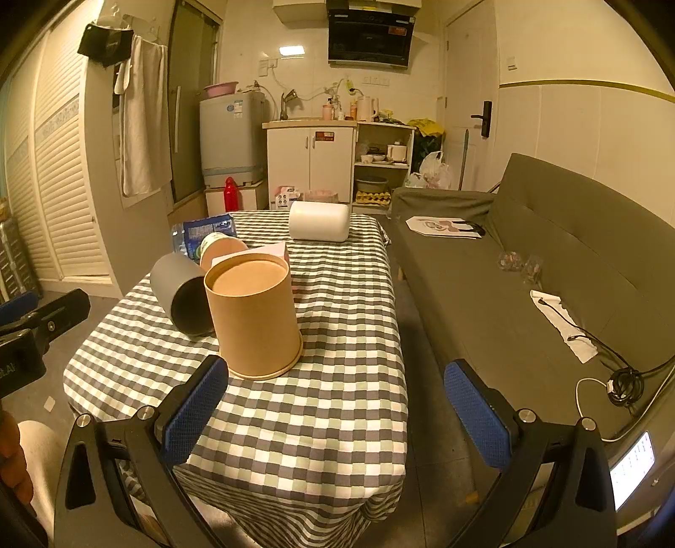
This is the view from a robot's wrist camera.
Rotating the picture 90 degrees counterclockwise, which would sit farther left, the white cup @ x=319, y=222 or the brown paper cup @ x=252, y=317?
the white cup
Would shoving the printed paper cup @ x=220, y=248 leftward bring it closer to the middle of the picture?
no
